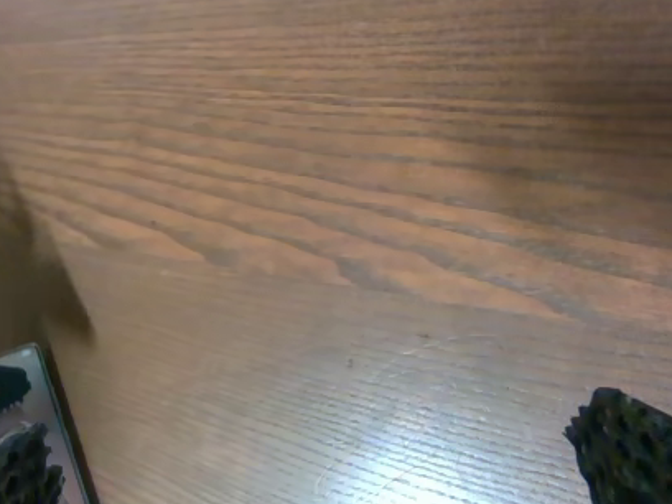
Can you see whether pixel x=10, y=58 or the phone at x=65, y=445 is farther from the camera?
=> pixel x=10, y=58
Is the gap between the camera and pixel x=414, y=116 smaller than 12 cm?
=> no
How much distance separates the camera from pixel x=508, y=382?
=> approximately 22.9 cm
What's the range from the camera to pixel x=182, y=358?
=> approximately 29.4 cm
